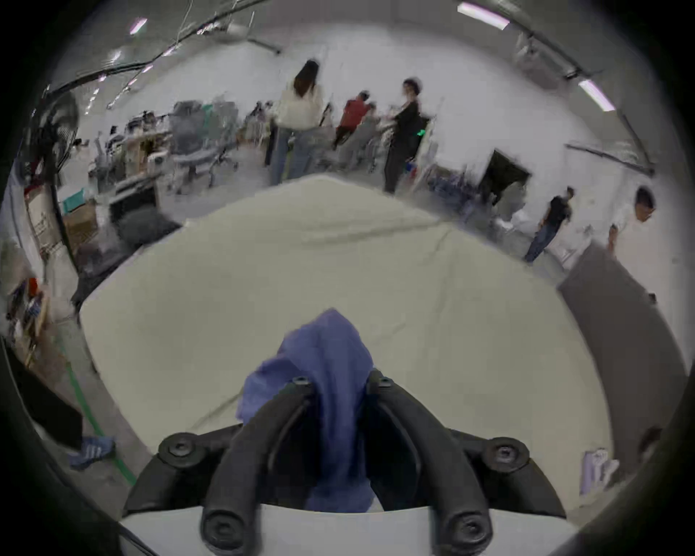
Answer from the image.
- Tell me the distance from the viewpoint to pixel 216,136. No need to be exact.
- Somewhere near 213 cm.
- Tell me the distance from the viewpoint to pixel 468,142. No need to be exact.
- Somewhere near 462 cm.
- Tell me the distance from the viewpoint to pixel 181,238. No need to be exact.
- Somewhere near 48 cm.
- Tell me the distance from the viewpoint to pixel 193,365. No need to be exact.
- Somewhere near 26 cm.
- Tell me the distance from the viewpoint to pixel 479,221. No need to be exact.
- Somewhere near 409 cm.
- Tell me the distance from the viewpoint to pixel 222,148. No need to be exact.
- Somewhere near 236 cm.
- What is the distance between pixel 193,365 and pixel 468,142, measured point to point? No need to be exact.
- Around 724 cm, point to point.
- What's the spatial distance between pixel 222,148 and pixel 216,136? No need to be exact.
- They're about 24 cm apart.
